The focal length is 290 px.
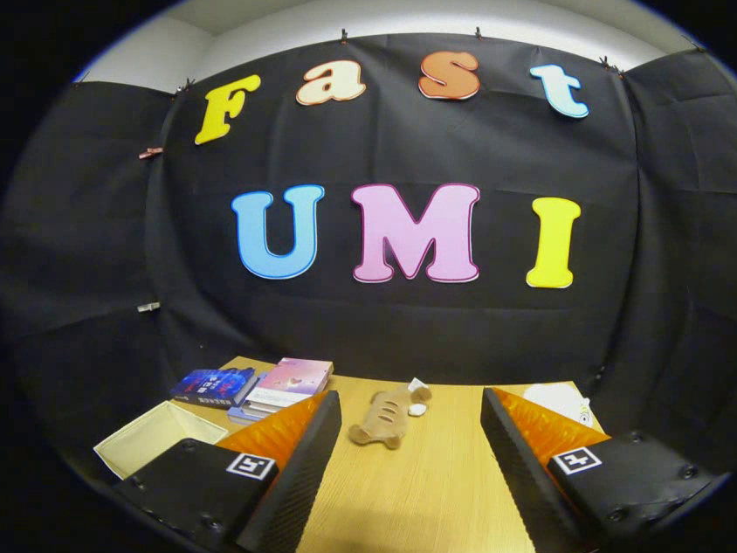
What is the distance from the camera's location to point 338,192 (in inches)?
32.70

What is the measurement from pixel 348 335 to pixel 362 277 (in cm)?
22.7

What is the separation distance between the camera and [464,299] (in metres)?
0.82

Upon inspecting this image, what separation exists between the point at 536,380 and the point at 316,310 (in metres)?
0.81

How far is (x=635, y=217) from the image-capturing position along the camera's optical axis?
643 mm

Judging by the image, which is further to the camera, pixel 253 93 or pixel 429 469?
pixel 253 93

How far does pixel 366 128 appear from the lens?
0.78 meters

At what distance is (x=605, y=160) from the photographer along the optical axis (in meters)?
0.64

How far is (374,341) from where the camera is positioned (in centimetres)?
89.7

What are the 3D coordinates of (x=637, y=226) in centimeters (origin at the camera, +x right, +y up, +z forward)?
(90.6, 21.0, 64.2)

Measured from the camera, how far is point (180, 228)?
0.97 m

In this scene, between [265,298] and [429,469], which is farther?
[265,298]

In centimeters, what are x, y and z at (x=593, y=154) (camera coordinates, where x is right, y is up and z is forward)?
(71.7, 48.2, 64.6)

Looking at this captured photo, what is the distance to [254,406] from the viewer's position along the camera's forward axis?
584mm

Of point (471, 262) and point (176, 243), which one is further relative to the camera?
point (176, 243)

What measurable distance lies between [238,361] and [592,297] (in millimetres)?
1307

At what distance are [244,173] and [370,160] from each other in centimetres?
44.9
